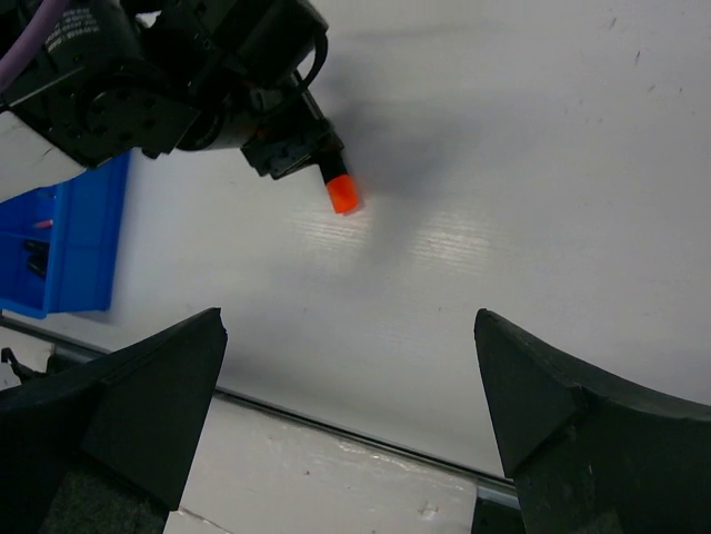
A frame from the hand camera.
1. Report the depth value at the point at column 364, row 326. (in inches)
17.3
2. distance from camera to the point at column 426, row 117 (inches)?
16.6
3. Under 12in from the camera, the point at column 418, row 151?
nope
